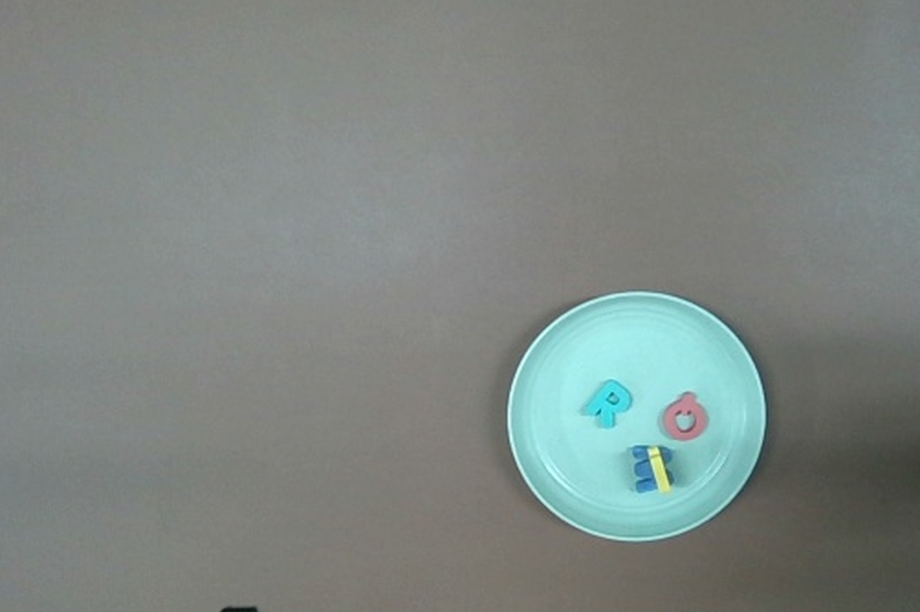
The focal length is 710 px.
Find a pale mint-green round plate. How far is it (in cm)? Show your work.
Pixel: (658, 345)
Opposite edges: (522, 474), (750, 360)
Span in pixels = √((750 − 522)² + (474 − 360)²) = 255 px
Real span ≈ 19.9 cm
Depth = focal length × real span / span in pixels = 710 × 19.9 / 255 = 55.4 cm
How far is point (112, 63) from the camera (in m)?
0.567
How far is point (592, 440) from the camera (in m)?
0.581
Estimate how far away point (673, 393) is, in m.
0.569
